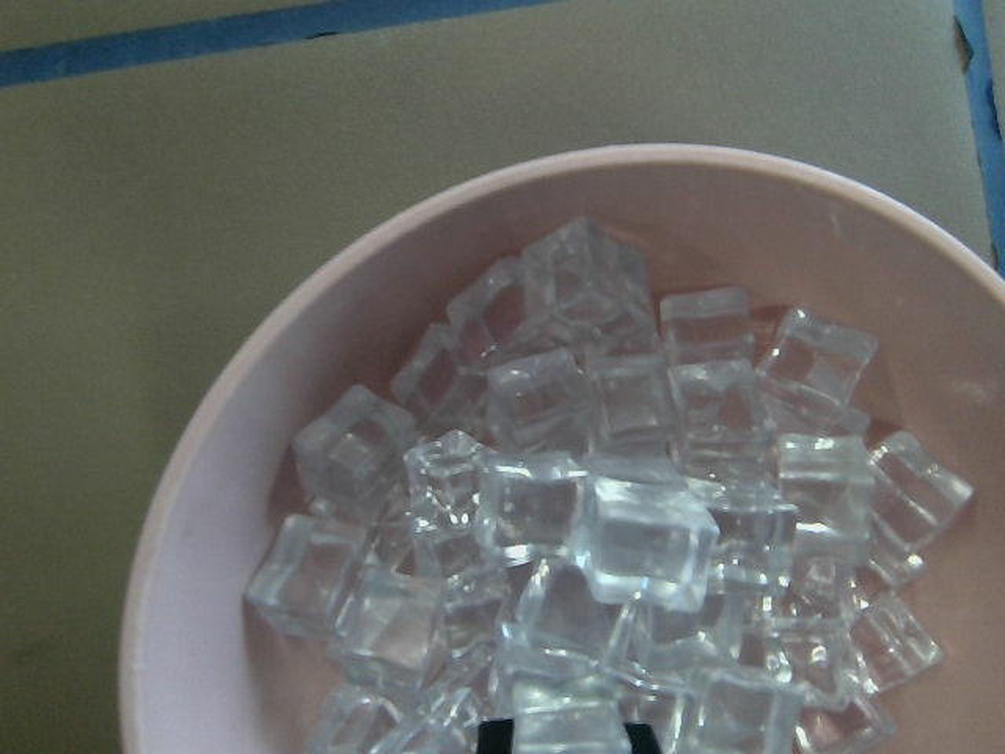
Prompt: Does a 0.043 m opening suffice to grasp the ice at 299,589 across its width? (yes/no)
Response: Yes

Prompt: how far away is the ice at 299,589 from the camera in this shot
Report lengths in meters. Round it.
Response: 0.17 m

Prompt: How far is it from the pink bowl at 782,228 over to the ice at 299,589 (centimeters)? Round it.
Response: 14 cm

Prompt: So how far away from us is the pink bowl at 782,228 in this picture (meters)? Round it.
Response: 0.16 m

